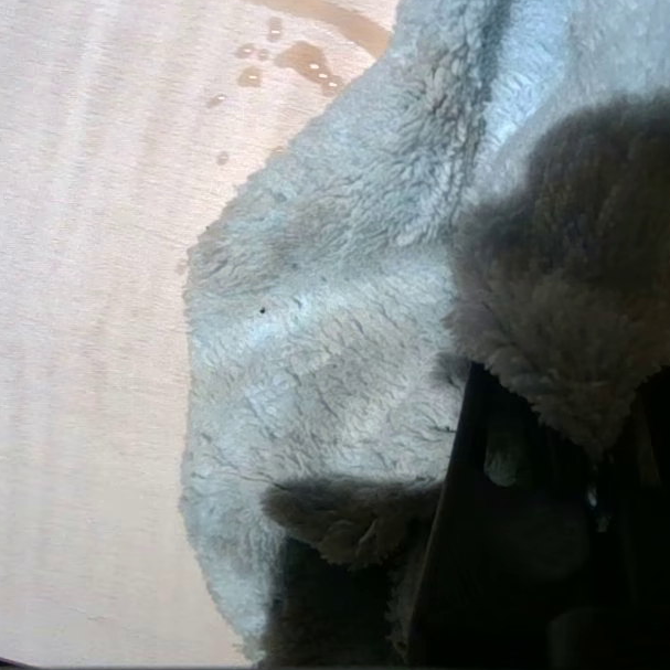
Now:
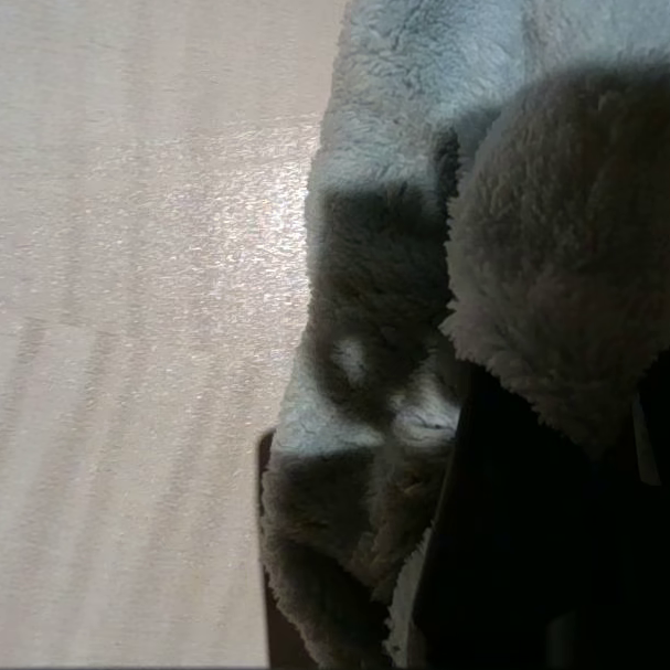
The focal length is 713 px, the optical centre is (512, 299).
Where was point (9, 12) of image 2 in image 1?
out of view
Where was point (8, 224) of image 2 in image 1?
out of view
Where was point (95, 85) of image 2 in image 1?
out of view
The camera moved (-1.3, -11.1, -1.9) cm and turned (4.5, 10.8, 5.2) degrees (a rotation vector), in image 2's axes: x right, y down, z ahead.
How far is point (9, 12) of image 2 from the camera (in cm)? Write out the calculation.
Match in image 1: out of view, so can't triangulate
Estimated depth: about 16.3 cm
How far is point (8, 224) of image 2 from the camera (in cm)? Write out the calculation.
Match in image 1: out of view, so can't triangulate
Estimated depth: about 16.6 cm
